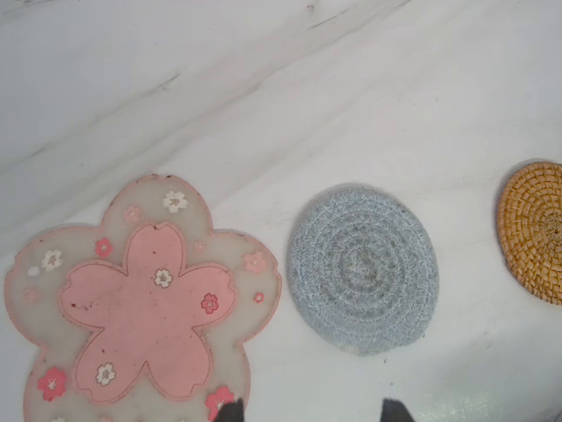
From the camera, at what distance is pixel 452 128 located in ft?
1.009

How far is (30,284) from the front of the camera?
0.241m

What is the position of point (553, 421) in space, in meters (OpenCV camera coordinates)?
(0.192, 0.138, 0.269)

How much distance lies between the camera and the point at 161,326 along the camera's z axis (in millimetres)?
246

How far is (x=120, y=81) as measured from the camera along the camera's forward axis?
0.276 m

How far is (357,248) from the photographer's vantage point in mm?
269

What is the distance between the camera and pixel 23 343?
23.5cm

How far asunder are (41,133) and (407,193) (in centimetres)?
24.6

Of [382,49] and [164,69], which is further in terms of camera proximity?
[382,49]

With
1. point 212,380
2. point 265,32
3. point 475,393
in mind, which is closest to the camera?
point 212,380

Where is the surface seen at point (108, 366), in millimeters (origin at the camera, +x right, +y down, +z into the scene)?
(-96, 82, 238)

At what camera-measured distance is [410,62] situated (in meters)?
0.315

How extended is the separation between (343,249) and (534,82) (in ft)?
0.759

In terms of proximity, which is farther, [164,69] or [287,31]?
[287,31]

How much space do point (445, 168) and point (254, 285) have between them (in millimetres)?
167

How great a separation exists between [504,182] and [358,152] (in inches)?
4.83

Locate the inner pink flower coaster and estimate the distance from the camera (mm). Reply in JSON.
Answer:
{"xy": [145, 309], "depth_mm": 246}

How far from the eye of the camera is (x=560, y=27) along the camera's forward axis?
1.144ft
